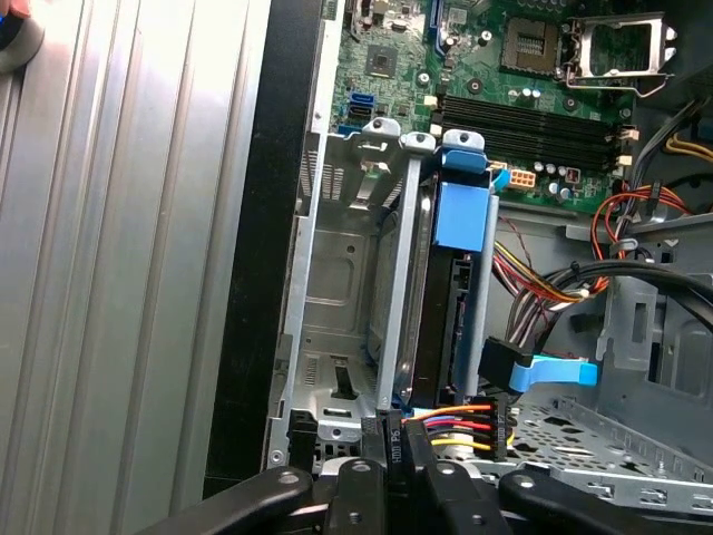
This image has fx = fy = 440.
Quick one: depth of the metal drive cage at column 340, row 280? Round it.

0.33 m

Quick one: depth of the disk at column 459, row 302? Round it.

0.18 m

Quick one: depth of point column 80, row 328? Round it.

0.32 m

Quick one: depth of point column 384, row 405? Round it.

0.18 m

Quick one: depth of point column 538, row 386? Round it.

0.34 m

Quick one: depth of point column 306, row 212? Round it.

0.17 m

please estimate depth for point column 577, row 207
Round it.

0.33 m

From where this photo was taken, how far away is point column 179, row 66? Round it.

0.33 m

